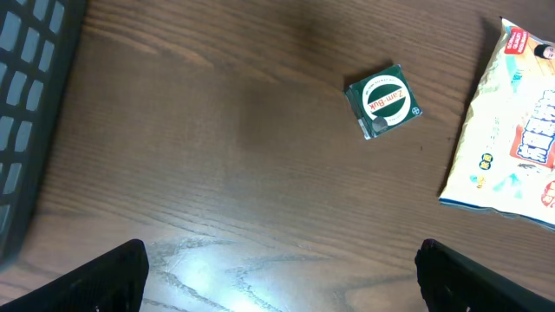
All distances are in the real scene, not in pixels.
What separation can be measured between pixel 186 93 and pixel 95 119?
0.097 metres

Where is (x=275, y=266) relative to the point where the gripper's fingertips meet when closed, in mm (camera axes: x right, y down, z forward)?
(-4, 86, 211)

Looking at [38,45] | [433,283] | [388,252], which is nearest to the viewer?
[433,283]

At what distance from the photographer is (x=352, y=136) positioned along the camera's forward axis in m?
0.324

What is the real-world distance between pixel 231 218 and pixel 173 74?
0.170 metres

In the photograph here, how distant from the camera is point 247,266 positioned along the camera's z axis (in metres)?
0.302

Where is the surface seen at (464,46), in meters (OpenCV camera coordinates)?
(0.230, -0.138, 0.348)

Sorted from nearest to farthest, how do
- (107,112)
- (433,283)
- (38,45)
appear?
(433,283)
(38,45)
(107,112)

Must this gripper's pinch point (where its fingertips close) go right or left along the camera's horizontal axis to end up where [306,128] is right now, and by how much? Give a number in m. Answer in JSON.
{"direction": "right", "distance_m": 0.031}

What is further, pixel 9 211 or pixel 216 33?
pixel 216 33

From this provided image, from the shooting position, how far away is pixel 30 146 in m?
0.256

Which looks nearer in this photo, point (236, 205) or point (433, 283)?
point (433, 283)

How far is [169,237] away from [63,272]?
4.28 inches

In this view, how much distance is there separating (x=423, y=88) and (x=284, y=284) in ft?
0.920

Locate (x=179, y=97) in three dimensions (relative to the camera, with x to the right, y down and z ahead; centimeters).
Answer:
(-10.9, -6.5, 30.6)

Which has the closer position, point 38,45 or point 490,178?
point 38,45

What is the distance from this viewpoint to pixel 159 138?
0.300 m

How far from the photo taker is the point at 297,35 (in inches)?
12.78

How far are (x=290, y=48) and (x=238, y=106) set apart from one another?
90 mm

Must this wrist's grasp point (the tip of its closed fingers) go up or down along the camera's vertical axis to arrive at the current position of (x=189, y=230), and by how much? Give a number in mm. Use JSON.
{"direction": "down", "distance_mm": 45}

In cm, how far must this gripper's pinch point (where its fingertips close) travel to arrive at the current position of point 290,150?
22.4

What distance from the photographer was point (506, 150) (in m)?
0.311

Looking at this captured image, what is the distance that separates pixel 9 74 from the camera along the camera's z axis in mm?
212

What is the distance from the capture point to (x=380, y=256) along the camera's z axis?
1.048 feet

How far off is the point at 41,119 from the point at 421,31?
423mm

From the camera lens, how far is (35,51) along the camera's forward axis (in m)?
0.236

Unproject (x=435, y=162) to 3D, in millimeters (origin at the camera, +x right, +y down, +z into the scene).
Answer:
(186, 7, 334)
